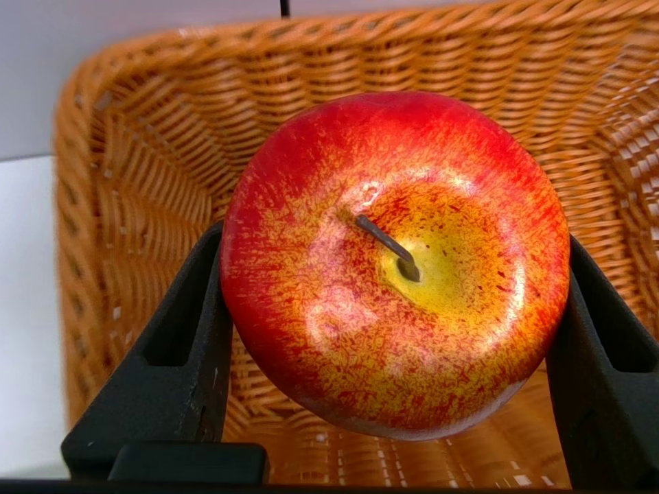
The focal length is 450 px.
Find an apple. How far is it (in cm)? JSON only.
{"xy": [397, 330], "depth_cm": 7.9}
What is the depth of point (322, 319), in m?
0.080
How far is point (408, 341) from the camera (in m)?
0.078
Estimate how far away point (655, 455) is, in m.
0.060
